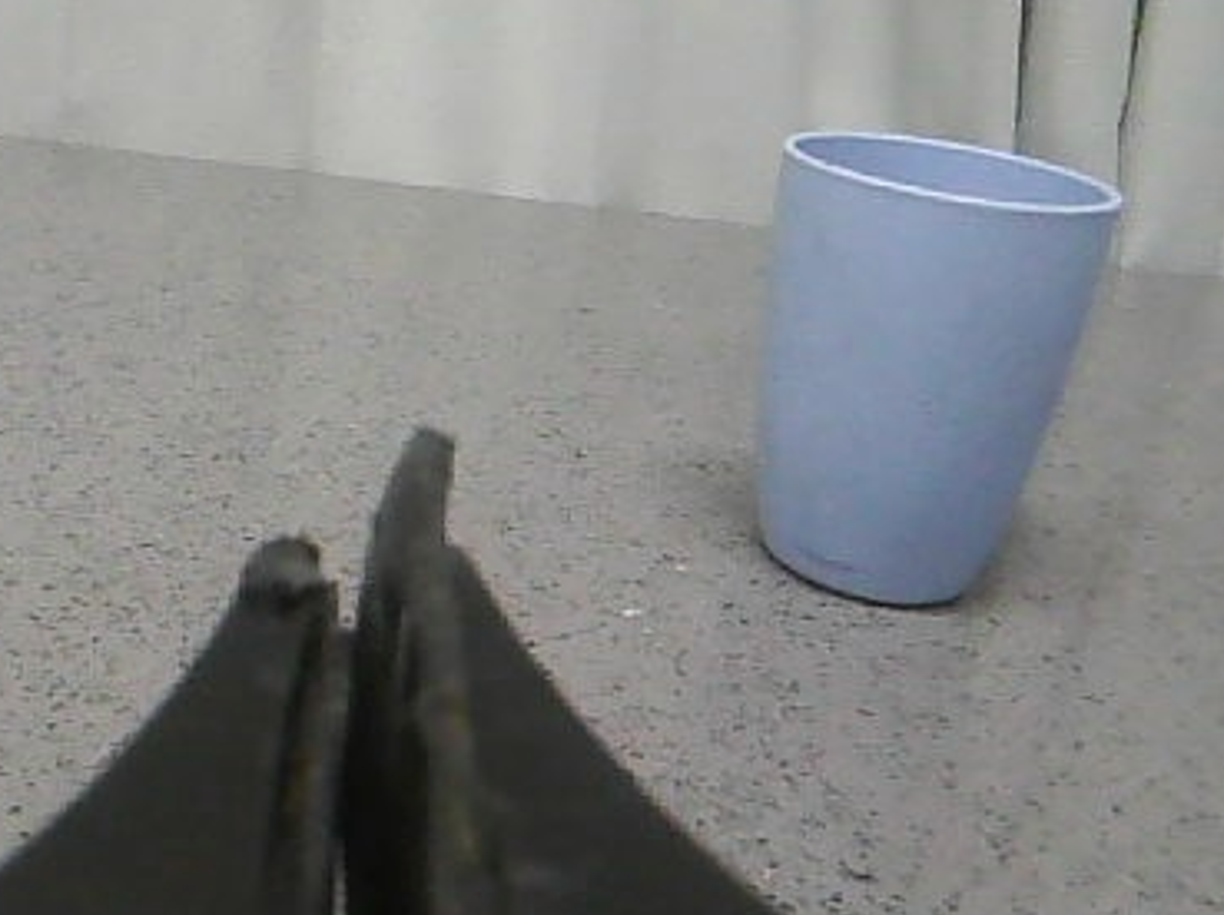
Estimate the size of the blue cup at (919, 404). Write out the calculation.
Physical span ≈ 12.1 cm
Opposite edges: (891, 600), (957, 144)
Span in pixels = √((957 − 891)² + (600 − 144)²) = 461 px
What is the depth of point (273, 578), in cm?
10.9
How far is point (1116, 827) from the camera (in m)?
0.318
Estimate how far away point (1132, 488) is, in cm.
50.3
